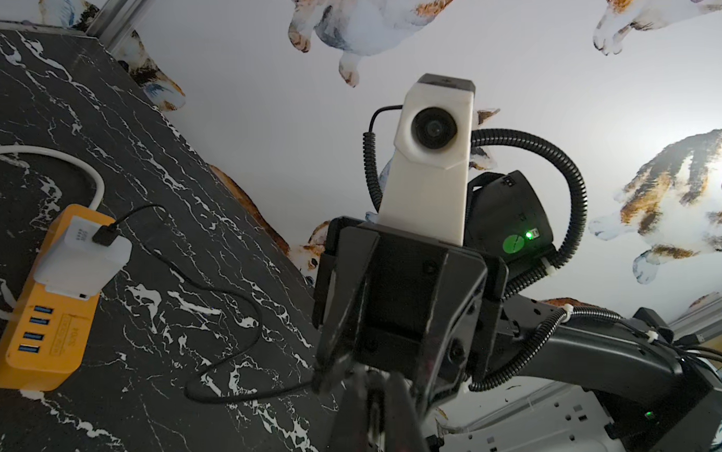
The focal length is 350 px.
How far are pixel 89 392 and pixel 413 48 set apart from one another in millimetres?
569

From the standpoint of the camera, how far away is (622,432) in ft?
1.147

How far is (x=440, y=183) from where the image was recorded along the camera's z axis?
0.161 meters

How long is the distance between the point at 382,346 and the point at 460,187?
0.083 m

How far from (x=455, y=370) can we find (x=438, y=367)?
26 mm

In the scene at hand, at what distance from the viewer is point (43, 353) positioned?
0.298 metres

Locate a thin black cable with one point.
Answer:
(259, 327)

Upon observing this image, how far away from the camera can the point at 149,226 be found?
0.473m

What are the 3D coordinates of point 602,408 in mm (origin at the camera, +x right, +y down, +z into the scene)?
(253, 176, 369)

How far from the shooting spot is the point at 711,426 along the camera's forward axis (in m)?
0.309

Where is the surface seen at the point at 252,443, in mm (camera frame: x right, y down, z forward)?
(-124, 235, 438)

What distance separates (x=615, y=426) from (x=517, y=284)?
9.38 inches

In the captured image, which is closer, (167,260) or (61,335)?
(61,335)

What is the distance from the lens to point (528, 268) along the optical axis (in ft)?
0.775

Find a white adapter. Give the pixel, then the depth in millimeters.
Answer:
(83, 257), 311 millimeters

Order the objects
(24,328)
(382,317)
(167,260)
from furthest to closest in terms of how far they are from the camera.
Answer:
(167,260), (24,328), (382,317)

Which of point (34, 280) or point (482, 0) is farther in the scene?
point (482, 0)

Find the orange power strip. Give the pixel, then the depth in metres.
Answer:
(44, 318), 0.311 metres

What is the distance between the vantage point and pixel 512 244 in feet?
0.755

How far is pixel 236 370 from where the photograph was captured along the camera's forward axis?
47.1 centimetres
